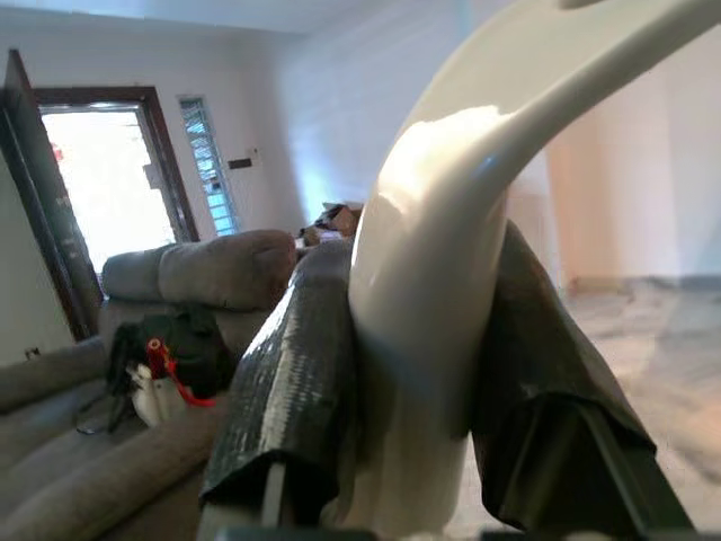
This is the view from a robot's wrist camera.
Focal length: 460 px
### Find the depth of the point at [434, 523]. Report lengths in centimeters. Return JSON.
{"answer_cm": 8.9}

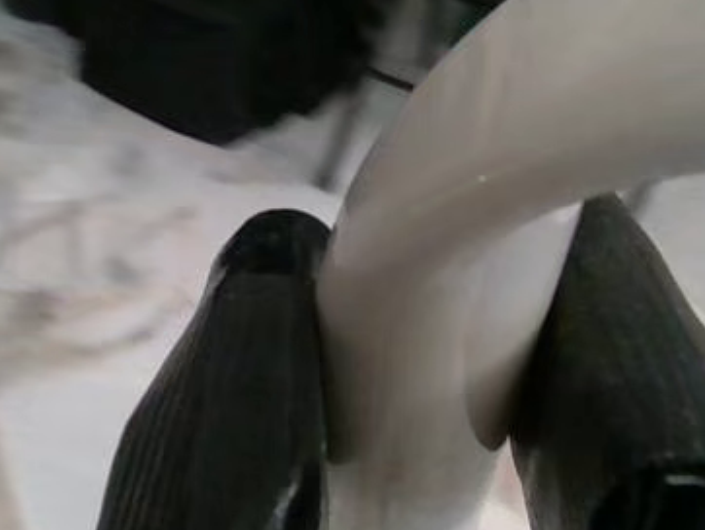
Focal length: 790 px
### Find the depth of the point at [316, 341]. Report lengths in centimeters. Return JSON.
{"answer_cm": 7.2}

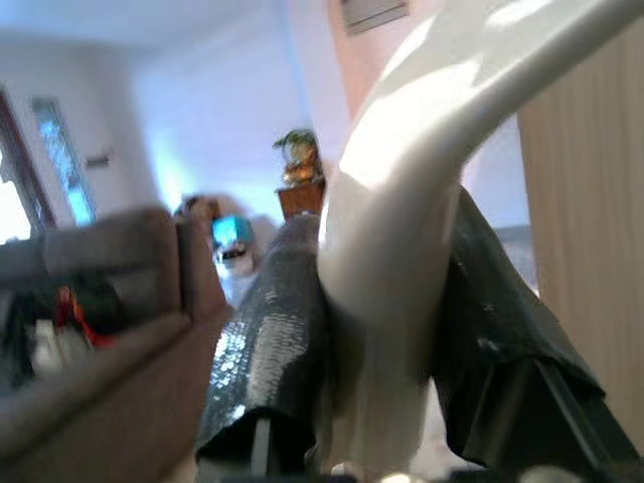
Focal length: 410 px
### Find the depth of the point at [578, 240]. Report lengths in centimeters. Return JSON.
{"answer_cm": 93.6}

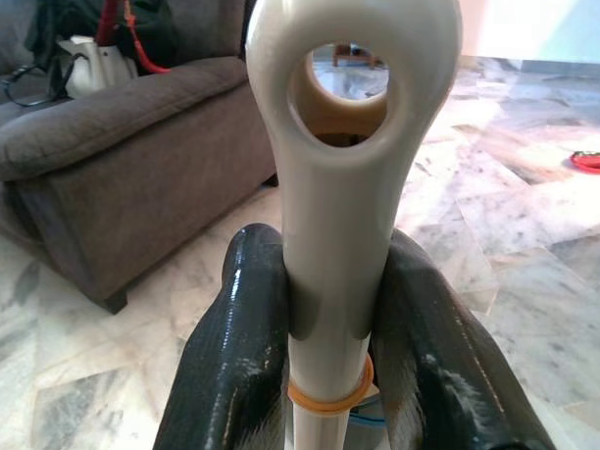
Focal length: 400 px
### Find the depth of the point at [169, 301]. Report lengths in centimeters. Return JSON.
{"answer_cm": 111.4}

